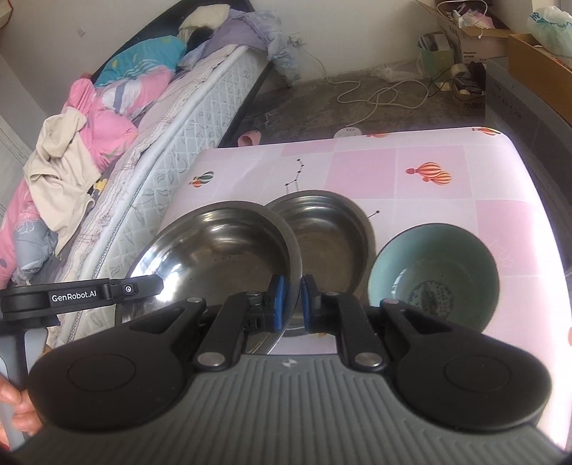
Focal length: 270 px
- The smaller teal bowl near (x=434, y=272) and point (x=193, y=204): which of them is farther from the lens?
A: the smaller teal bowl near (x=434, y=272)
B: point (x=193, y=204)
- B
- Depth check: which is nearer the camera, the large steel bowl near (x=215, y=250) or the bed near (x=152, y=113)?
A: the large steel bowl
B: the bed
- A
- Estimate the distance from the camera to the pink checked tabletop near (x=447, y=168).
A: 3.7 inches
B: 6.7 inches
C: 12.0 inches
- C
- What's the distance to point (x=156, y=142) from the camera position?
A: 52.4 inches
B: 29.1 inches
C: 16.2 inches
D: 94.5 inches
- B
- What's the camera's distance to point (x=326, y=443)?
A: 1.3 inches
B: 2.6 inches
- A
